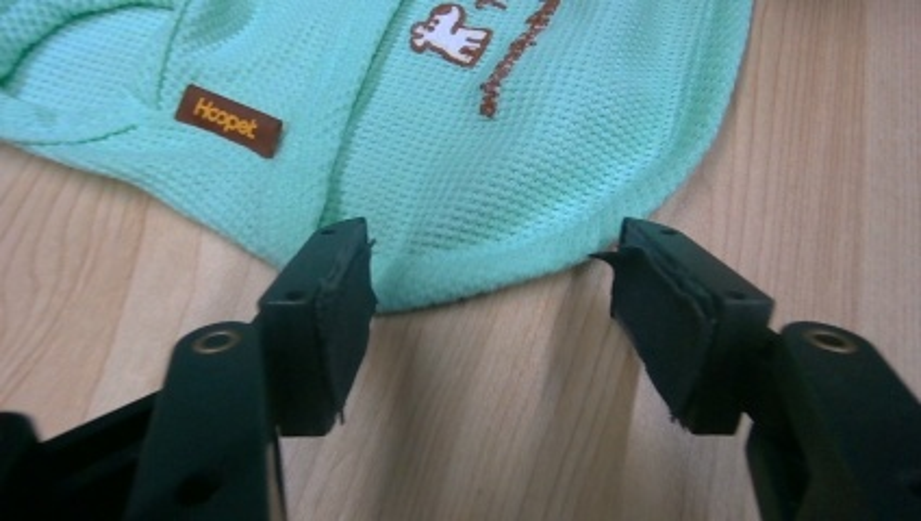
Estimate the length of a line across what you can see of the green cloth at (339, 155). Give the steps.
True span ≈ 17.1 cm
Opposite edges: (40, 155), (700, 155)
Apparent span = 700 - 40 = 660 px
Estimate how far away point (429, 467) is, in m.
0.097
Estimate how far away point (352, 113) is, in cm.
11.6
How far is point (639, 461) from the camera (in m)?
0.097
